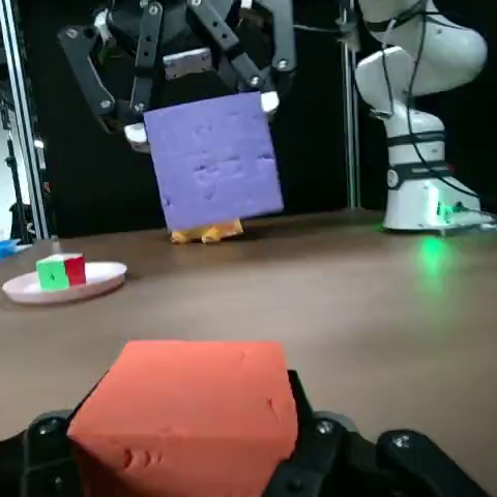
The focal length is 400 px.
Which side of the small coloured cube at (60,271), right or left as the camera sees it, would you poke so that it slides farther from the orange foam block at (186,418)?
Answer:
Right
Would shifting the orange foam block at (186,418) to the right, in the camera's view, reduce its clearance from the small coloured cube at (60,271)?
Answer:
No
